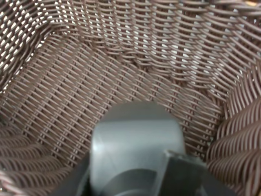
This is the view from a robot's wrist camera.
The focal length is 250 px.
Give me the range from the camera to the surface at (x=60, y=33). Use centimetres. 29.5 centimetres or so.
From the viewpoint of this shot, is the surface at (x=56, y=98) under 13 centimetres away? nope
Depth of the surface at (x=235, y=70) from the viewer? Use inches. I'd say 7.8 inches.
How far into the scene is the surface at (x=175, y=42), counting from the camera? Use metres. 0.215 metres from the camera.
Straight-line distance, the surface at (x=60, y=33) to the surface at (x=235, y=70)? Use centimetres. It comes to 20.1 centimetres.
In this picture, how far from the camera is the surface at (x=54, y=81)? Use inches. Approximately 10.7 inches.
